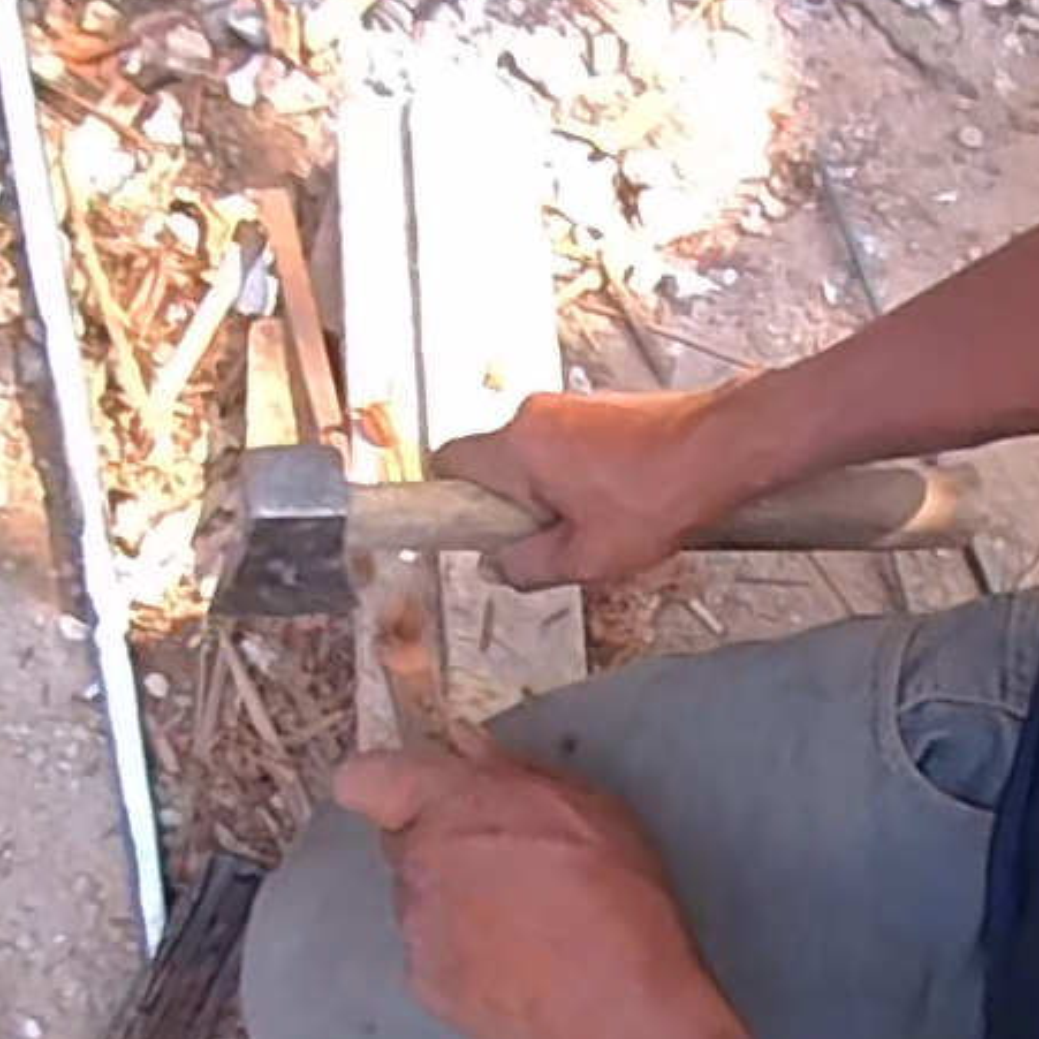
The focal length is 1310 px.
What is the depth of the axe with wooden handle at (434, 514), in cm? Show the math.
Endpoints: (237, 528), (980, 528)
Actual size ≈ 31.9 cm
Size in pixels = 980 - 237 = 743 px
Depth = focal length × actual size / size in pixels = 1310 × 31.9 / 743 = 56.2 cm
